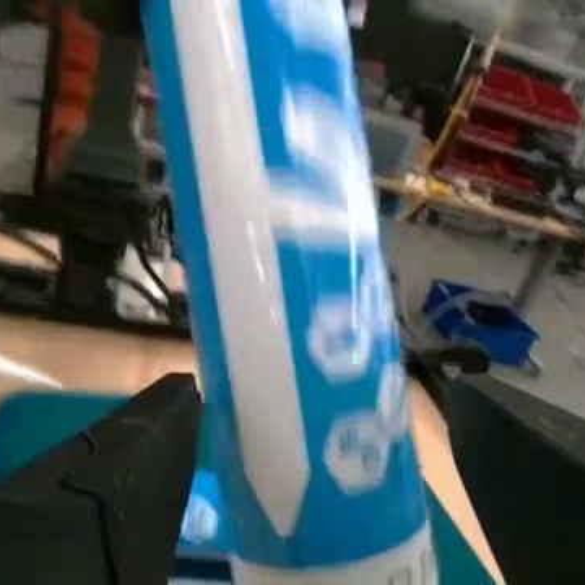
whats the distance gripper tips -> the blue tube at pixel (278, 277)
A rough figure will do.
Approximately 3 cm

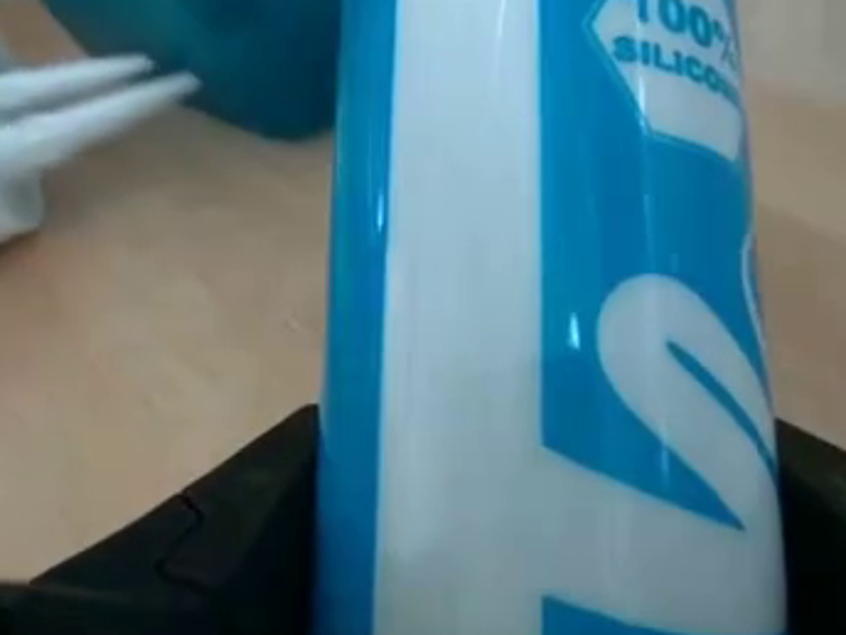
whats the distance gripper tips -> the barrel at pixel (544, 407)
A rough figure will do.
Approximately 4 cm

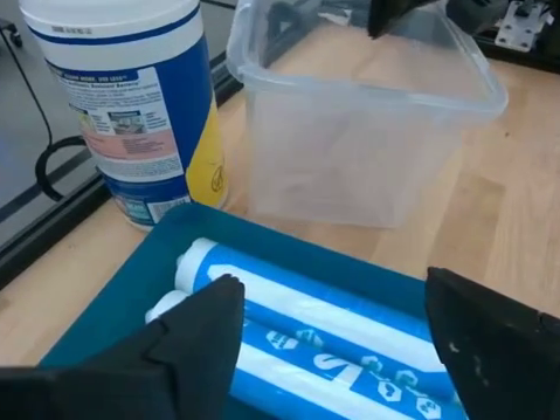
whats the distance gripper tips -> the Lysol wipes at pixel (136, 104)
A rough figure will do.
Approximately 22 cm

